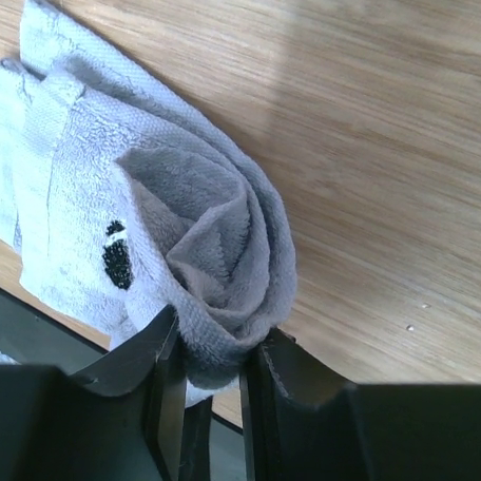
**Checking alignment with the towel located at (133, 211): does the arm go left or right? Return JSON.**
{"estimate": "left"}

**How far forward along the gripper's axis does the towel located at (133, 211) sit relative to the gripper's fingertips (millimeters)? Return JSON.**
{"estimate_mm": 14}

